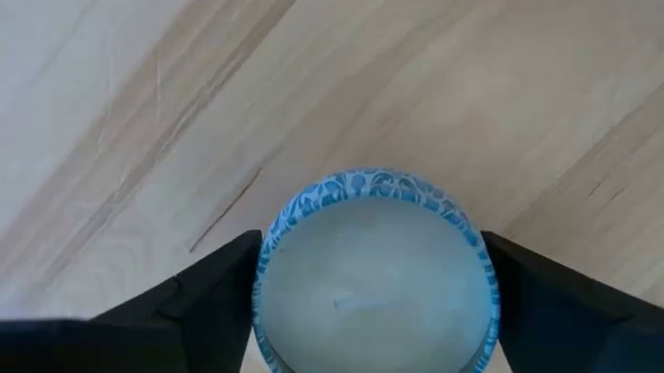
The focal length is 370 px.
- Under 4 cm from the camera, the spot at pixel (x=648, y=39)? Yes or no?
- no
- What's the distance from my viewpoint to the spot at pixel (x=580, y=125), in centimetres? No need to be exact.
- 10 cm
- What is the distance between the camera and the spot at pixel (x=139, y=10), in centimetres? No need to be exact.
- 10 cm
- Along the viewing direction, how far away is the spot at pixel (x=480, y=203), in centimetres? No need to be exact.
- 11 cm
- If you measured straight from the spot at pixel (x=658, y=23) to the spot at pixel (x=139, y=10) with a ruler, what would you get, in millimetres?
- 142 mm
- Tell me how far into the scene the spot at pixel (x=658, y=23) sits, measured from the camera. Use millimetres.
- 93 mm
